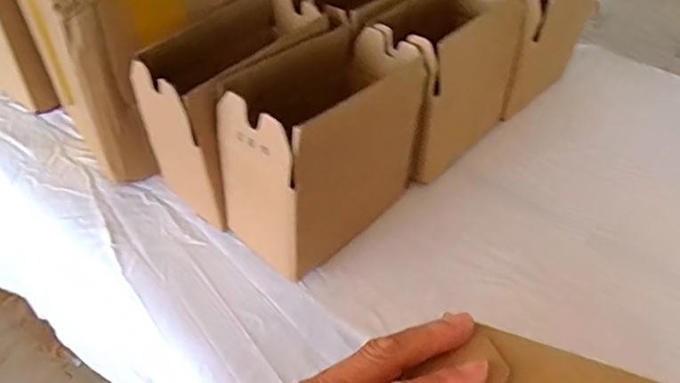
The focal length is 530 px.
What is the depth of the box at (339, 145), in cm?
49.2
